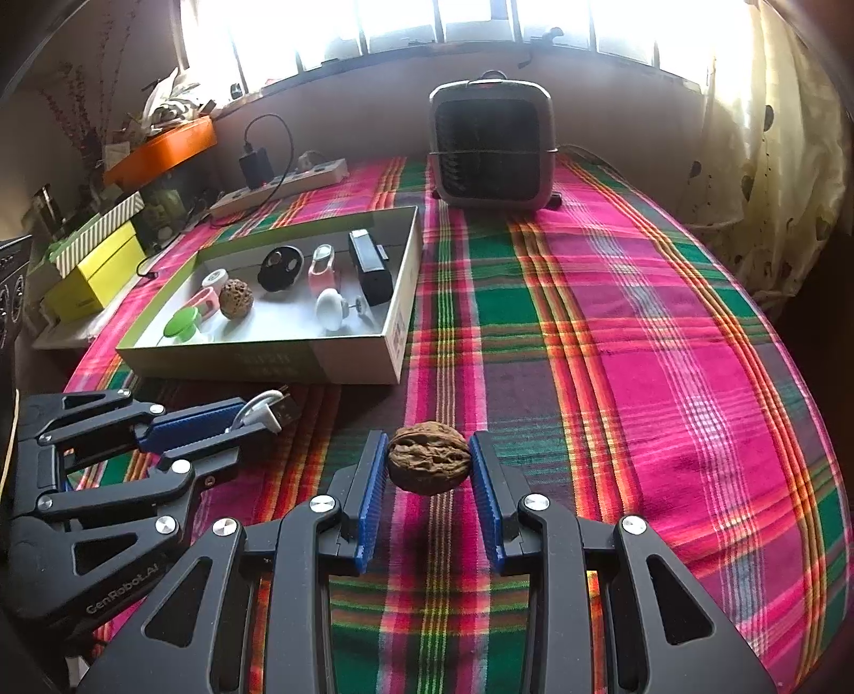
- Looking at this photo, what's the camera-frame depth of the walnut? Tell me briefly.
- Somewhere near 10.4 cm.
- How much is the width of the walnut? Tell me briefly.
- It measures about 2.9 cm.
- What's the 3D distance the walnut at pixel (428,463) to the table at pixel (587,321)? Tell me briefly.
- roughly 14.0 cm
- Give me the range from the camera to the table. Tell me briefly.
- Somewhere near 18.5 cm.
